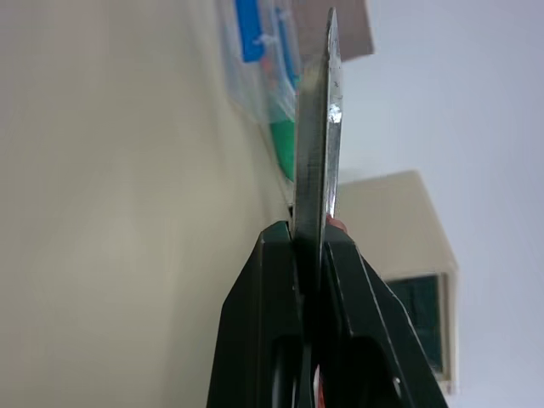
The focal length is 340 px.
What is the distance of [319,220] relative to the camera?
6.8 cm

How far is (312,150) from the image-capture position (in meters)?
0.068

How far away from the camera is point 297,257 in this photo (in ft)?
0.234

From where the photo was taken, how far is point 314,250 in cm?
6.9

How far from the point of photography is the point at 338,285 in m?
0.063

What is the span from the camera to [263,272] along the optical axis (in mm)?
66

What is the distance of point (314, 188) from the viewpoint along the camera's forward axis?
6.8 centimetres

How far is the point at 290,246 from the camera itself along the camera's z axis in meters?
0.072

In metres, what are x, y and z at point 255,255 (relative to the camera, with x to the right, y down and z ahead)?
(-0.003, 0.011, 0.073)

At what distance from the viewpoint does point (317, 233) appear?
68 mm
